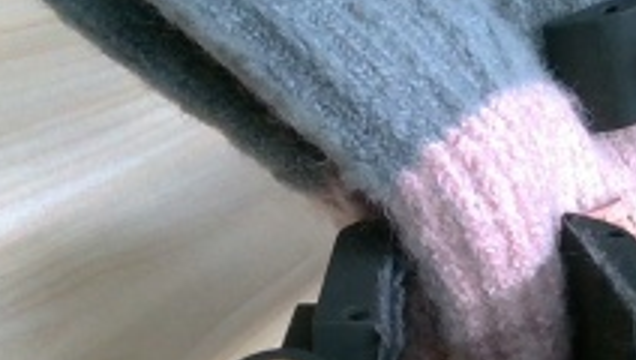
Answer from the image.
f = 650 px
The spot at pixel (322, 52) is at a depth of 8.8cm.
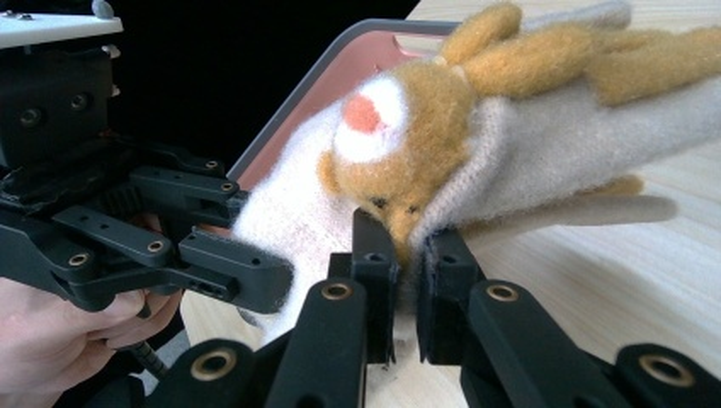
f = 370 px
The spot at pixel (672, 164) is at a depth of 23.2cm.
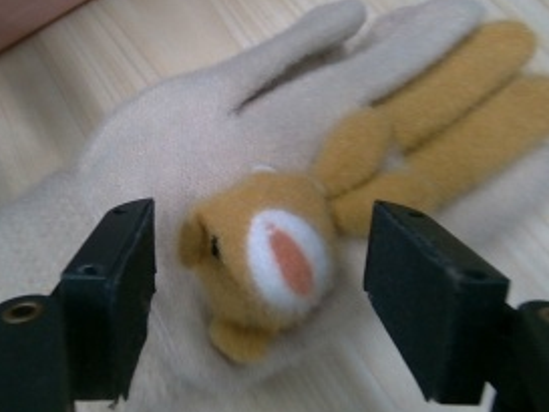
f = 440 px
The spot at pixel (129, 115) is at a depth of 12.7cm.
